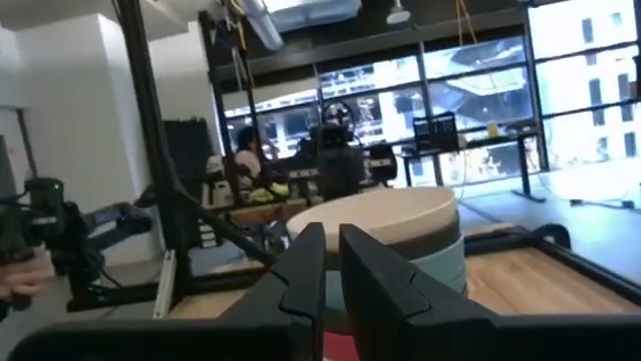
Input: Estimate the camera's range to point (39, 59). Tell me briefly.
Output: The distance between the lens and point (39, 59) is 375 cm.
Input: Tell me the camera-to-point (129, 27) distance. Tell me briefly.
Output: The camera sees point (129, 27) at a depth of 71 cm.
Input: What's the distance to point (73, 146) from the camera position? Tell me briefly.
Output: The depth of point (73, 146) is 382 cm.
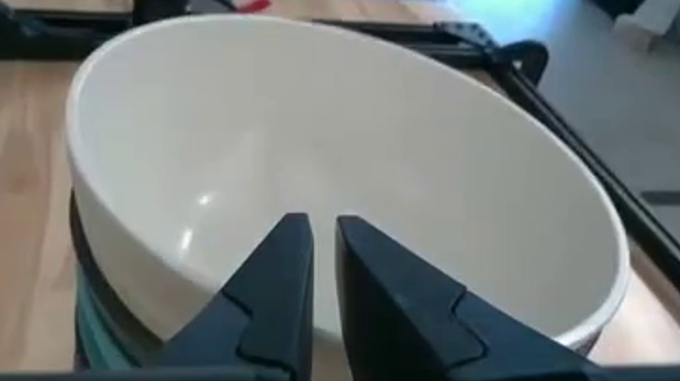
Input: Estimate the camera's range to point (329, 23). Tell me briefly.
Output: The distance between the lens and point (329, 23) is 70 cm.
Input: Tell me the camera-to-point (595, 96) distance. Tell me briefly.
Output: The camera sees point (595, 96) at a depth of 257 cm.
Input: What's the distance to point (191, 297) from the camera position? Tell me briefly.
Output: The depth of point (191, 297) is 12 cm.
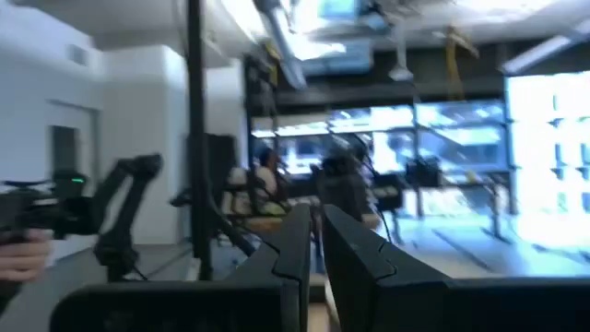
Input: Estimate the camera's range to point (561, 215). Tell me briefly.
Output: The distance between the lens and point (561, 215) is 409 cm.
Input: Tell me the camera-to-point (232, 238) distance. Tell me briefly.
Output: The camera sees point (232, 238) at a depth of 74 cm.
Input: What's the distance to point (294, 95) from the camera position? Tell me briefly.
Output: The depth of point (294, 95) is 450 cm.
